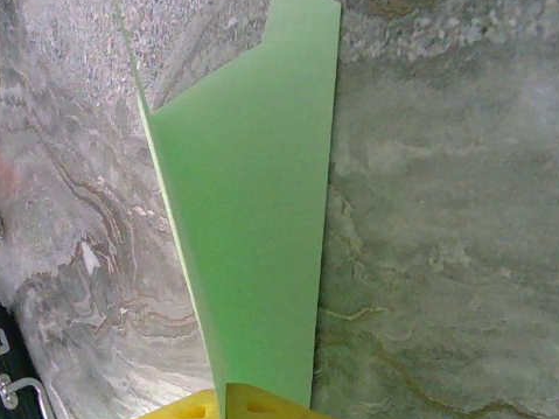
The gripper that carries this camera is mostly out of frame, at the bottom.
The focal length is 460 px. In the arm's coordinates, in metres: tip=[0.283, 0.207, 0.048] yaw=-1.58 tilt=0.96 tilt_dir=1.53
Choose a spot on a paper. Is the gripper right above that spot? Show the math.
Paper: pixel (249, 214)
Spot straight below the gripper: (333, 351)
Gap right in the picture ≈ -0.025 m
Gap up in the picture ≈ 0.029 m
Picture right, in the arm's axes = (cos(yaw), sin(yaw)) = (cos(-1.58), sin(-1.58)) = (-0.009, -1.000)
Picture up, in the arm's axes = (-sin(yaw), cos(yaw)) = (1.000, -0.009)
Move = gap right * picture right + gap up * picture up = -0.025 * (-0.009, -1.000) + 0.029 * (1.000, -0.009) = (0.029, 0.025) m
Target = tip + move = (0.283, 0.207) + (0.029, 0.025) = (0.312, 0.232) m
Length of the move = sqrt(0.029^2 + 0.025^2) = 0.038 m
Lined up (within 0.02 m)? 0.038 >= 0.02, so no
